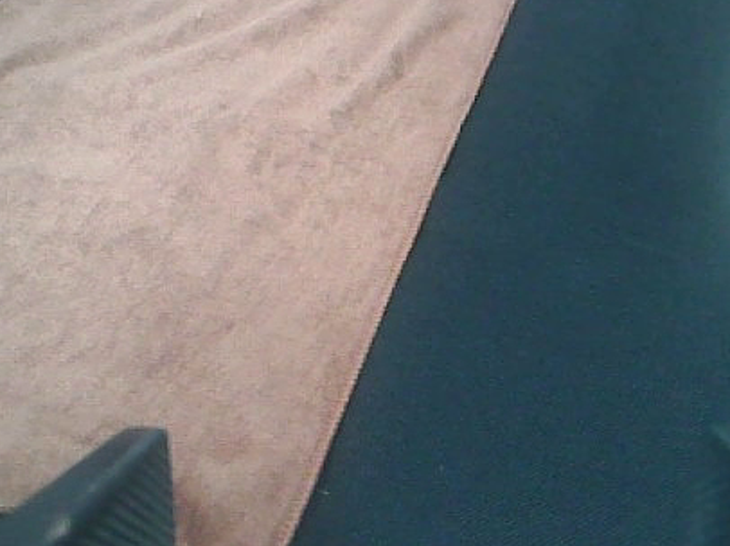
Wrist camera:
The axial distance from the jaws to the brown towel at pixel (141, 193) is 37.0 centimetres.
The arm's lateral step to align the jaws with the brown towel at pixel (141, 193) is 14.9 centimetres to the left.
